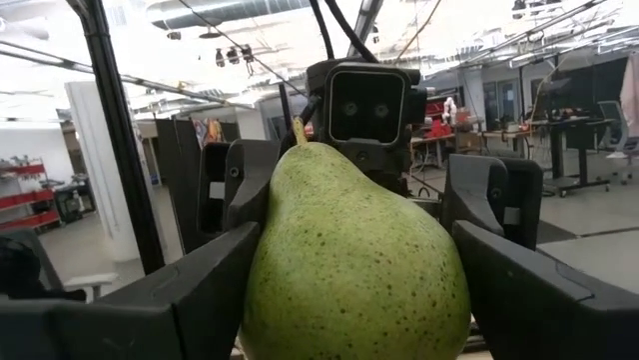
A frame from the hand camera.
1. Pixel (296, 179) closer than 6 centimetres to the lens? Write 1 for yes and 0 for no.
0
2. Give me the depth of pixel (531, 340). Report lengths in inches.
~2.8 inches
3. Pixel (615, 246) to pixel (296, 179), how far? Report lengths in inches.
~133.7 inches
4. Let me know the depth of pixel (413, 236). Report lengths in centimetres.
~9.1 centimetres
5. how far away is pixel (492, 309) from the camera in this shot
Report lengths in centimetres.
~8.5 centimetres
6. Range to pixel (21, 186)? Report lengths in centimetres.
~458.2 centimetres
